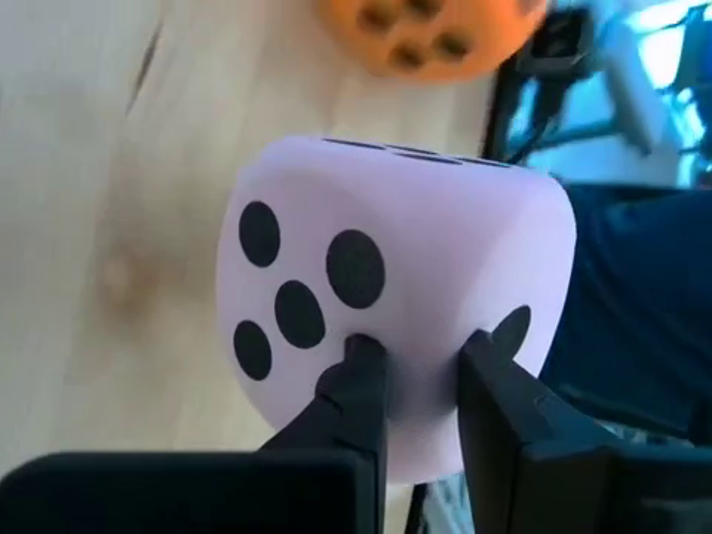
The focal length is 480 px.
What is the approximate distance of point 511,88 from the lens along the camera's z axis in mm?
360

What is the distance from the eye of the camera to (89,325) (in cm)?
16.6

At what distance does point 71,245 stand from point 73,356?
0.04 metres

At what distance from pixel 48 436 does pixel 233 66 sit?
0.15 meters

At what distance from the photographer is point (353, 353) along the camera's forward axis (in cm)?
9.5

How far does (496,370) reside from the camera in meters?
0.08

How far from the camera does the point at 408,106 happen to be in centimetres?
28.7

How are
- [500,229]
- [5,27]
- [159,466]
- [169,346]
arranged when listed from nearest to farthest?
[159,466]
[500,229]
[5,27]
[169,346]

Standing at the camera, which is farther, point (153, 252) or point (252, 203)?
point (153, 252)

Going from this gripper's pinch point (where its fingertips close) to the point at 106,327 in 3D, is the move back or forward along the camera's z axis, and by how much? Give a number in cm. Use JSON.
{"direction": "forward", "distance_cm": 6.1}

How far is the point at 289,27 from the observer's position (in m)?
0.22

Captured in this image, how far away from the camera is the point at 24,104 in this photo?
14.8cm

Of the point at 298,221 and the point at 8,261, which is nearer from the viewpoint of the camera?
the point at 298,221

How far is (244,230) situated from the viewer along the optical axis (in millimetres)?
125

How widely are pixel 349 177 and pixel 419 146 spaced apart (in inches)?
8.13

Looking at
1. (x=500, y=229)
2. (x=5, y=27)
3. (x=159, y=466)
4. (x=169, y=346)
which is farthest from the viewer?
(x=169, y=346)

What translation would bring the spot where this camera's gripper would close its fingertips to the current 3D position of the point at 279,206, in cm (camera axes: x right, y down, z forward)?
(-2.9, -3.5, 0.4)

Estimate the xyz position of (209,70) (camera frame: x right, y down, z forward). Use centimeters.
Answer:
(-5.8, -7.8, 19.2)

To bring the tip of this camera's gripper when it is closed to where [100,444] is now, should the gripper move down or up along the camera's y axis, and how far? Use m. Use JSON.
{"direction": "down", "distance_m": 0.043}

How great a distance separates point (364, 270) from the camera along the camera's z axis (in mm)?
99

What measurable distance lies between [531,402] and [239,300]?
0.271ft

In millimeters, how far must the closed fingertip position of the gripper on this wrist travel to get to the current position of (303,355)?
25

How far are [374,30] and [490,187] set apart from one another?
16.3cm

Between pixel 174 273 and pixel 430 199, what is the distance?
4.94 inches

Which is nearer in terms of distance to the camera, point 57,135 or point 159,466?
point 159,466

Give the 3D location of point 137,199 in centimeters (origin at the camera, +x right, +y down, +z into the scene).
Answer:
(-7.9, -2.4, 17.5)

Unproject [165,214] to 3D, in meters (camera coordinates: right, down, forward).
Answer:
(-0.072, -0.020, 0.183)
